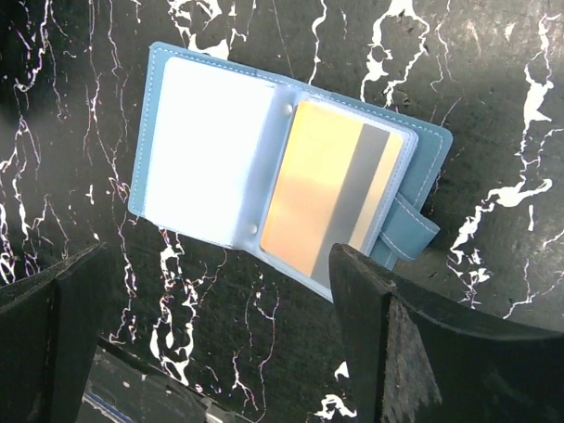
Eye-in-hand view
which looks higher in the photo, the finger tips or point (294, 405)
The finger tips are higher in the photo.

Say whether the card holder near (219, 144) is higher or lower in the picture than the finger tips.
The card holder near (219, 144) is higher in the picture.

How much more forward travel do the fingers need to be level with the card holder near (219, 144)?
8.0 cm or so.

